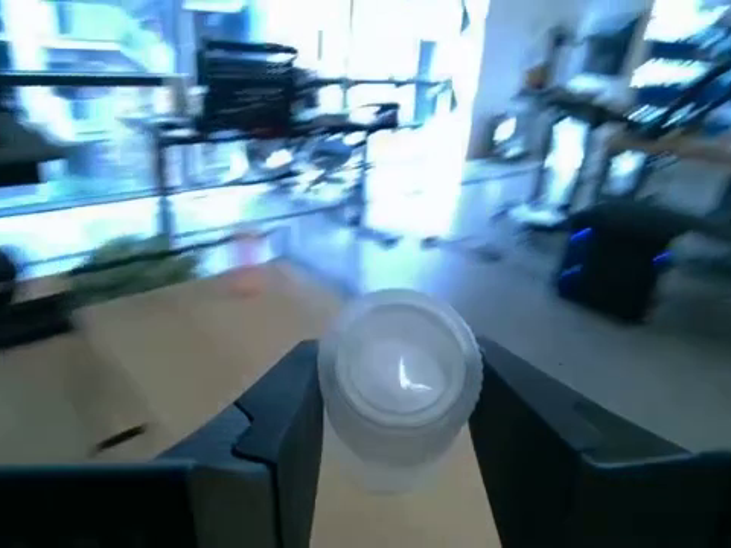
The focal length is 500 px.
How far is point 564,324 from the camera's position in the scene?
2553 millimetres

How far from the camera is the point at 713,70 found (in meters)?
3.110

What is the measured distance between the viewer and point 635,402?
79.05 inches

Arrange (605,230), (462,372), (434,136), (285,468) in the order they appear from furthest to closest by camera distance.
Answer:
1. (434,136)
2. (605,230)
3. (462,372)
4. (285,468)

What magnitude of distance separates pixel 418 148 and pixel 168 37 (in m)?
2.437

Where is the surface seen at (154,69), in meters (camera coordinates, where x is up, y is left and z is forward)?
(1.368, 1.411, 3.224)

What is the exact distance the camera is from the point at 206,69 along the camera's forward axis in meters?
2.113

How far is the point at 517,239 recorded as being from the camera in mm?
3626

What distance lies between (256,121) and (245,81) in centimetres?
19.7

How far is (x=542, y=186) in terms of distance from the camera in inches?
154.92

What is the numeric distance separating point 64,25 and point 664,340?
12.505 feet

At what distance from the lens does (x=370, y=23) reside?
13.384 feet

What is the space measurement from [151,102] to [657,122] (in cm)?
323.5

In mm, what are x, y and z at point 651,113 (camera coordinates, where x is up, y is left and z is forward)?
(1010, -1788, 3136)

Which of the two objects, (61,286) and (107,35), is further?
(107,35)

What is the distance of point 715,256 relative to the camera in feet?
10.521

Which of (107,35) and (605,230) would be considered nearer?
(605,230)

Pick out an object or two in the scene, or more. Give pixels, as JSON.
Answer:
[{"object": "clear white-capped bottle", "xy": [396, 379]}]
